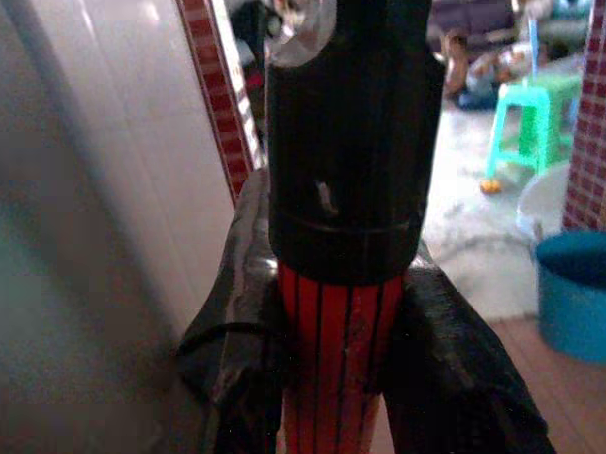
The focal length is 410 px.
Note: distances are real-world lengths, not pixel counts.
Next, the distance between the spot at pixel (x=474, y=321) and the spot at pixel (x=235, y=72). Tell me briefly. Estimated: 0.945 meters.
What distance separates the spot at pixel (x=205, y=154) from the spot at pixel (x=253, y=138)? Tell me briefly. Estimated: 0.124 meters.
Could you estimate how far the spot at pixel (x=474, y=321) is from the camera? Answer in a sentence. I'd estimate 0.063 meters.
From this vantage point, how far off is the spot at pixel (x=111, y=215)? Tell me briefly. 0.990 meters from the camera.
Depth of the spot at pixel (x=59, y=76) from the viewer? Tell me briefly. Estimated at 0.860 meters.
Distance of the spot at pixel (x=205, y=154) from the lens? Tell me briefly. Somewhere near 0.934 meters.
